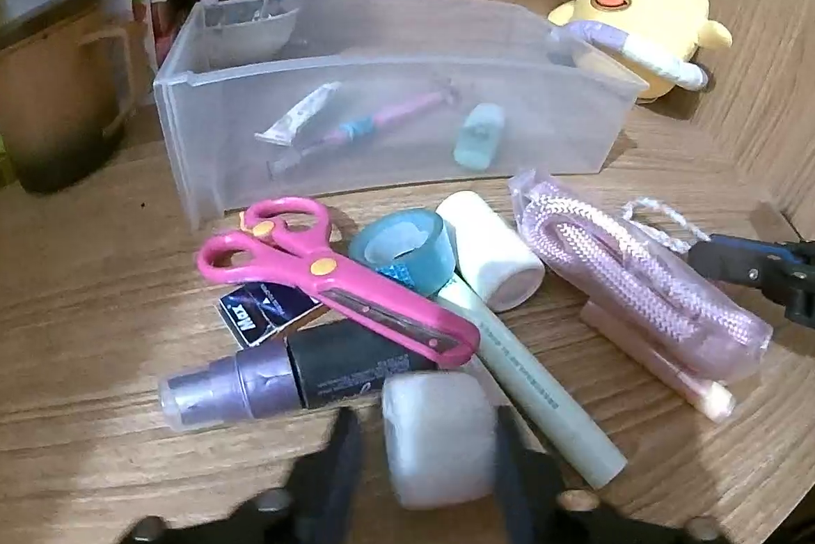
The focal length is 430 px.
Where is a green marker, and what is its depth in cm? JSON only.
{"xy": [532, 391], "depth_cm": 14.0}
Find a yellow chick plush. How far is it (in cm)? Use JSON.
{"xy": [643, 15], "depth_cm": 28.6}
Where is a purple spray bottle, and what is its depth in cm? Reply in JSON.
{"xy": [288, 381], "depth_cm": 12.3}
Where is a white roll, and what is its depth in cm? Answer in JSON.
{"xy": [438, 447], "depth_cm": 10.3}
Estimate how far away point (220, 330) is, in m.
0.153
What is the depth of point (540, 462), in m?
0.090
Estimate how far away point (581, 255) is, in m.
0.150
